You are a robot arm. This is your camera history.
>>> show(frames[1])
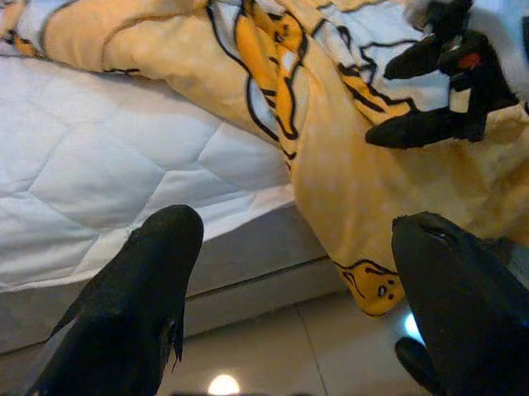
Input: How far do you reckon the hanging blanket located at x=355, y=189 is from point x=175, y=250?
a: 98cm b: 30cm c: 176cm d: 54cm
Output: b: 30cm
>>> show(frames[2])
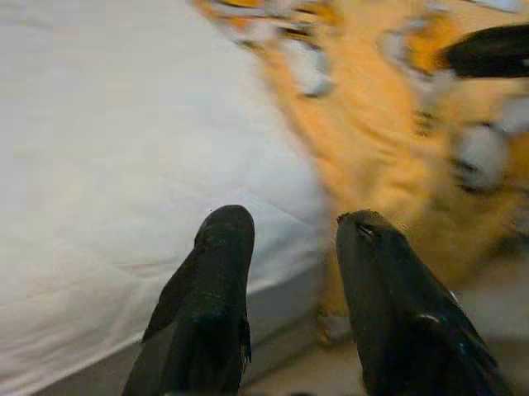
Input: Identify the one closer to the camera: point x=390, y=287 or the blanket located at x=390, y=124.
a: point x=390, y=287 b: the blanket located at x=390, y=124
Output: a: point x=390, y=287
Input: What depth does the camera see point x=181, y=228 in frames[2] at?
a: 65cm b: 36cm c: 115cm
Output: b: 36cm
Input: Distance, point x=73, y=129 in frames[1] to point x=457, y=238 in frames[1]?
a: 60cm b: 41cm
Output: b: 41cm
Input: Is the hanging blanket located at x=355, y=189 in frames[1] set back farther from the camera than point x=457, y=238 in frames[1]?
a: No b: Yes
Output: b: Yes
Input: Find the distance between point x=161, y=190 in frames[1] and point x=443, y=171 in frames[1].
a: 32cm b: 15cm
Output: a: 32cm
